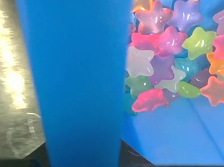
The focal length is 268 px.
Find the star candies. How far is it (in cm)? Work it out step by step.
Location: (185, 15)
Opposite edges: (182, 32), (192, 0)
Apparent size = sqrt((192 - 182)^2 + (32 - 0)^2) = 34 px
Real size ≈ 1.8 cm
Distance = focal length * real size / apparent size = 268 * 1.8 / 34 = 14.2 cm
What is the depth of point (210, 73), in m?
0.175
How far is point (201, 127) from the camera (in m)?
0.167
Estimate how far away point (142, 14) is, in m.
0.150
